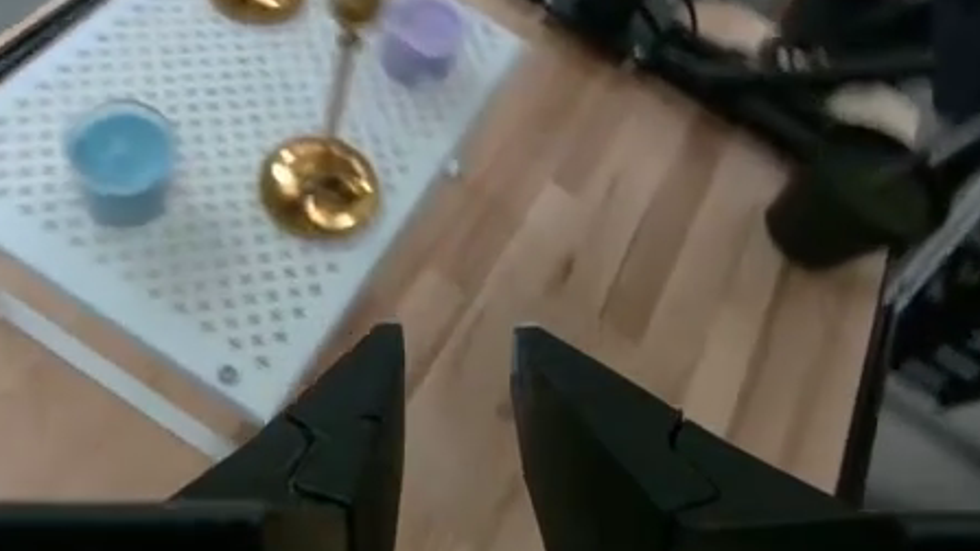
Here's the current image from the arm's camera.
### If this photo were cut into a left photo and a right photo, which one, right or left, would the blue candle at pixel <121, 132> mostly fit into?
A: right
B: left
B

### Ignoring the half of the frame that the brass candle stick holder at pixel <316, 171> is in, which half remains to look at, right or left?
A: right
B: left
A

